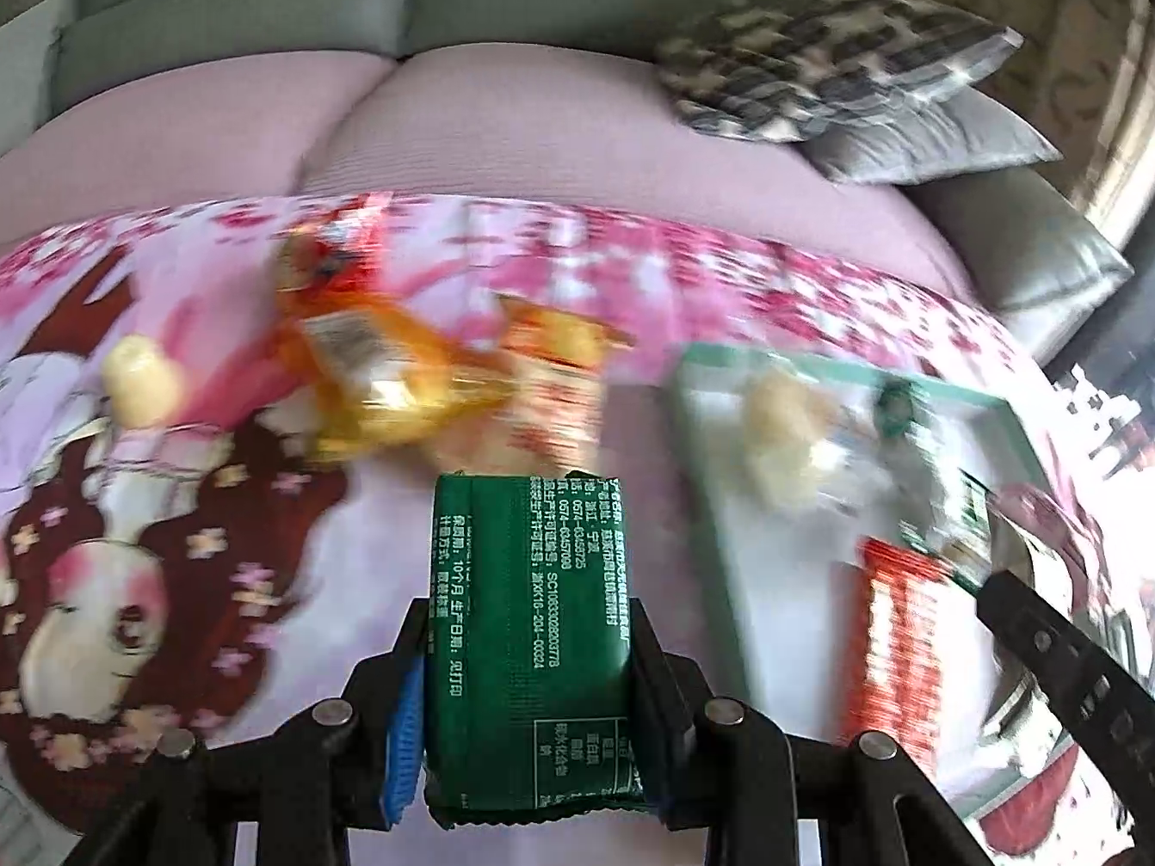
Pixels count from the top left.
width check, the dark green snack packet located at (530, 568) vs 0.06 m: is it wider
Reply YES or NO. NO.
Need to know the nearer one: the red sachet located at (893, 661) or the dark green snack packet located at (530, 568). Reply in plain English. Going with the dark green snack packet.
